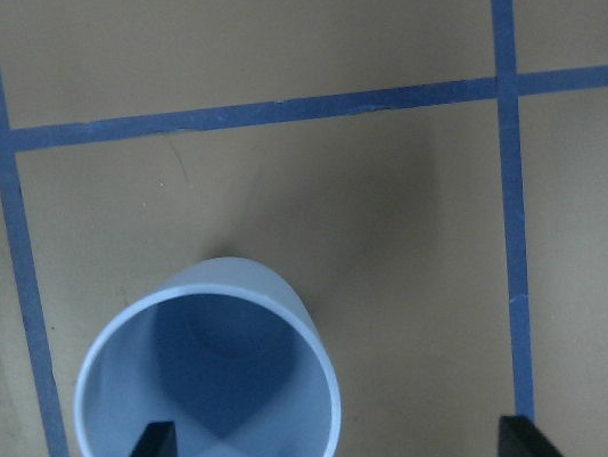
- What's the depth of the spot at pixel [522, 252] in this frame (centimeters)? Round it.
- 26 centimeters.
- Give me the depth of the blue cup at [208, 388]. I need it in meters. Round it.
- 0.24 meters.
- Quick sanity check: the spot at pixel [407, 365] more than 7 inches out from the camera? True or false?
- True.
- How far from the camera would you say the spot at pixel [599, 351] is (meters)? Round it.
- 0.27 meters.
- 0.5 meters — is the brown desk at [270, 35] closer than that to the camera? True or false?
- True.
